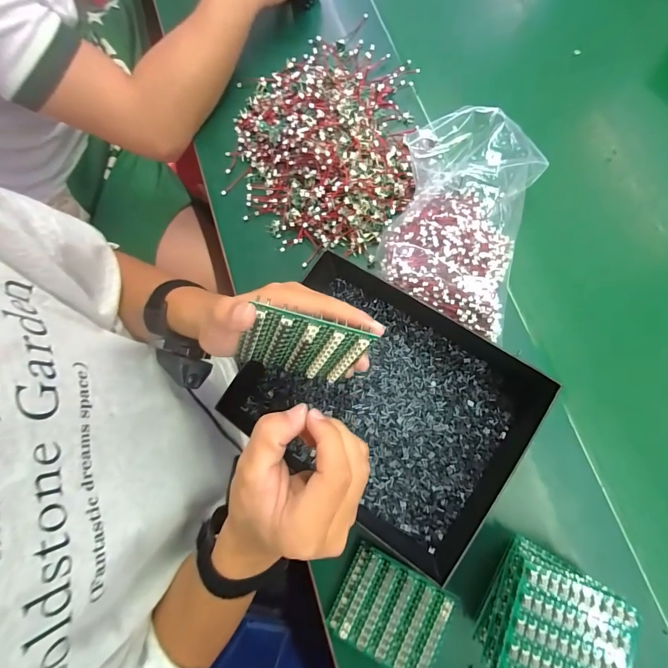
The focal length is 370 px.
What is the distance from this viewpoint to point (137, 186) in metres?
0.675

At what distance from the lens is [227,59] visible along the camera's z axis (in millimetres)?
459

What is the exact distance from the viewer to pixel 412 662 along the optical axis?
324 millimetres

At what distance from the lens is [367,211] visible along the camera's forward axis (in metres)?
0.425

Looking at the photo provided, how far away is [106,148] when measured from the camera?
64.9 centimetres

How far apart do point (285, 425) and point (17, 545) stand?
0.513 ft

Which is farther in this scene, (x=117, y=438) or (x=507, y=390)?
(x=507, y=390)

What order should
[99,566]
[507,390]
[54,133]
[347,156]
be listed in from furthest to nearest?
[54,133] > [347,156] > [507,390] > [99,566]

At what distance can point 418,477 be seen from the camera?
33.2cm

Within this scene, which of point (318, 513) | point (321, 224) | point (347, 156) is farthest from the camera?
point (321, 224)

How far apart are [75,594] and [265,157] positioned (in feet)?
1.503

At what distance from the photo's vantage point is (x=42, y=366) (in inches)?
9.34

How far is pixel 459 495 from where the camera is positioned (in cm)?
32.7

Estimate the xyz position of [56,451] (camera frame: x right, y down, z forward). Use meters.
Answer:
(-0.176, 0.074, 0.232)

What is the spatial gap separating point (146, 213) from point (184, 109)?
0.289 metres

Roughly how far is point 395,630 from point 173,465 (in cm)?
25.3

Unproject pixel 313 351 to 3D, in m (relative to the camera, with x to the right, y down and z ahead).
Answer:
(-0.016, 0.013, 0.272)

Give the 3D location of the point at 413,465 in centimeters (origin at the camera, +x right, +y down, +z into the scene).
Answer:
(7.3, 12.0, 33.2)

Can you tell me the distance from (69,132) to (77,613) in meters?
0.676

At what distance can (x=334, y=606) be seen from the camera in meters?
0.353

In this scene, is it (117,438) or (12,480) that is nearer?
(12,480)

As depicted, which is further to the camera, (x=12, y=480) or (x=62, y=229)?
(x=62, y=229)

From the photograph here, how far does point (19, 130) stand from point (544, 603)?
85.6 cm
